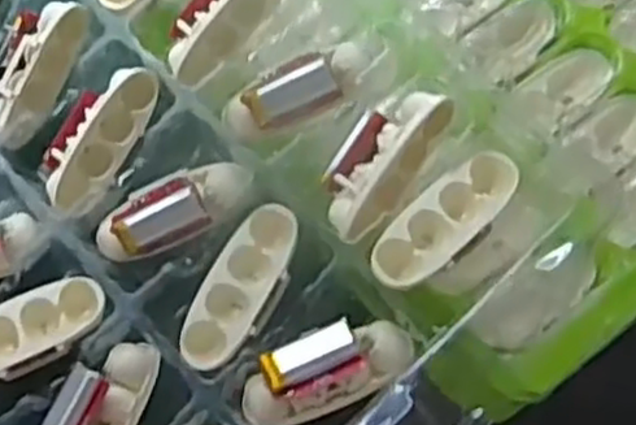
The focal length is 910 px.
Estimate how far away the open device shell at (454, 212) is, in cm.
33.2
